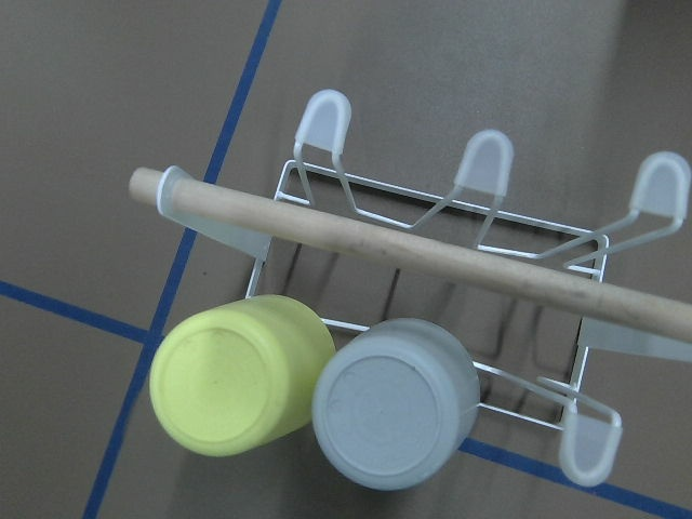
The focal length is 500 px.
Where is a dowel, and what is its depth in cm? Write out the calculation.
Position in the image: (640, 310)
Endpoints: (430, 273), (438, 241)
Span in pixels = √((438 - 430)² + (273 - 241)²) = 33 px
Physical span ≈ 1.2 cm
Distance from the camera = focal length × physical span / span in pixels = 500 × 1.2 / 33 = 18.2 cm
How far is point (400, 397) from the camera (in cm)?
19.0
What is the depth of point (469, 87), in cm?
36.7
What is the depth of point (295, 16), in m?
0.384
